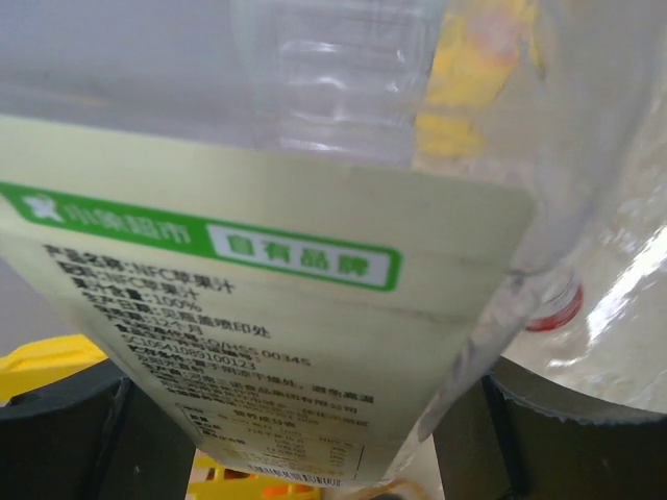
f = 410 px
1. Camera distance of the surface at (471, 483) in mm? Reply in plain English.
About 89 mm.
2. Let me know the depth of the surface at (634, 160). (Unit: mm) Reply in plain English.
It's 369 mm away.
3. Find the depth of the surface at (116, 476). (Unit: mm) Reply in plain English.
About 79 mm from the camera.
4. Find the distance between the surface at (623, 198) and the camera. (Unit: mm) Reply in plain English.
Roughly 363 mm from the viewpoint.
5. How far is the surface at (471, 483) to the surface at (116, 476) in mm? Reply in plain English.
Somewhere around 74 mm.
6. Measure the straight-line distance from the surface at (4, 334) to the surface at (429, 479). (Unit: mm) Reply in plain English.
~551 mm
7. Depth estimate for the surface at (429, 479), please. (Unit: mm) Reply in plain English.
Somewhere near 368 mm.
8. What is the depth value of the surface at (4, 334) in mm? Reply in plain English.
Looks like 523 mm.
